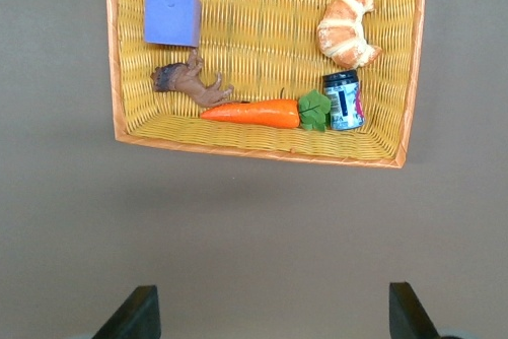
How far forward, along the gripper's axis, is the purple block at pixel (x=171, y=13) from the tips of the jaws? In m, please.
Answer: Roughly 0.346 metres
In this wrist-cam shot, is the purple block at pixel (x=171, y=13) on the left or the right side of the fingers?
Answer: Left
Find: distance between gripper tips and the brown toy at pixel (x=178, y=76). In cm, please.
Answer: Roughly 42.9 centimetres
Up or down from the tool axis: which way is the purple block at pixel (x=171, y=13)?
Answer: Up
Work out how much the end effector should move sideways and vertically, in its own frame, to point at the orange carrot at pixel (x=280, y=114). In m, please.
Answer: Left by 0.015 metres; up by 0.060 metres
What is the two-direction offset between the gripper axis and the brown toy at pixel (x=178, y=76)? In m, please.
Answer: Left by 0.152 metres; up by 0.111 metres
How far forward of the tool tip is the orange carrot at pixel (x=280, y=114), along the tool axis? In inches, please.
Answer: Roughly 15.2 inches
